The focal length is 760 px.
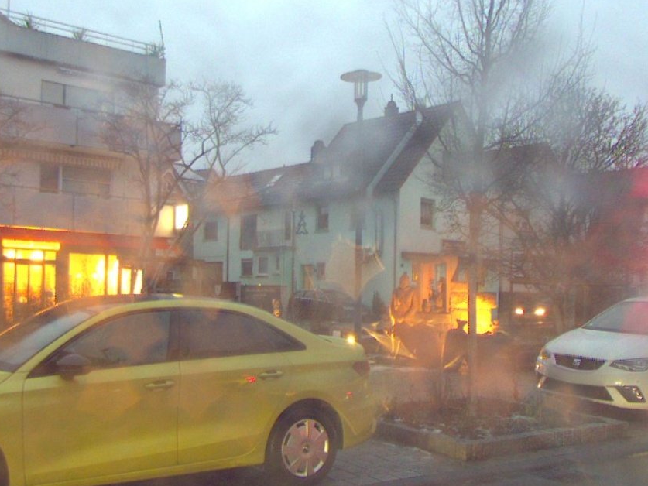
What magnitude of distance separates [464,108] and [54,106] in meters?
19.7

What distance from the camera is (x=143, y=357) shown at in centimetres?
525

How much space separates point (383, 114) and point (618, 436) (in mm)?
4426

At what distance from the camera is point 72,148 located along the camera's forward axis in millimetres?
26659

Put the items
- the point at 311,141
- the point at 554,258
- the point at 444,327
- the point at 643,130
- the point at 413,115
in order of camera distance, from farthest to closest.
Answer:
the point at 311,141
the point at 554,258
the point at 643,130
the point at 444,327
the point at 413,115

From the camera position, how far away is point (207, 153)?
11.6 m

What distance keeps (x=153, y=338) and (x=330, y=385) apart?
5.00ft

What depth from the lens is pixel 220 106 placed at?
10.6 m

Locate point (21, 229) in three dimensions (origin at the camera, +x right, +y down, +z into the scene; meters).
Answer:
(-9.97, -0.44, 24.23)

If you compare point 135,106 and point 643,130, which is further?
point 643,130

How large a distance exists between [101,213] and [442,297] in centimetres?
1430

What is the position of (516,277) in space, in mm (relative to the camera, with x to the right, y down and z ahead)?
(4758, 843, 19638)

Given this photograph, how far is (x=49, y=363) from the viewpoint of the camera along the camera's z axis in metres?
4.82

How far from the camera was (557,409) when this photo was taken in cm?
876

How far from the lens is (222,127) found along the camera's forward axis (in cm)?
1138

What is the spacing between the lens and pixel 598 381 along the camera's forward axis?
31.5 feet

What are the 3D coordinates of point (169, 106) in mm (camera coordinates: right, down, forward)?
(-2512, -2116, 12187)

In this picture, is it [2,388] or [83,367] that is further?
[83,367]

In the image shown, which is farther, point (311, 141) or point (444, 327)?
point (311, 141)

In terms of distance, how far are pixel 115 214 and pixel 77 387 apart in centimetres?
2228

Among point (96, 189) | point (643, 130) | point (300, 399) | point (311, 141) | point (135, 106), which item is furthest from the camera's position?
point (311, 141)

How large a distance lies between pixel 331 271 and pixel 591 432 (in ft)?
105

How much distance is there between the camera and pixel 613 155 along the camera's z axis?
17844mm
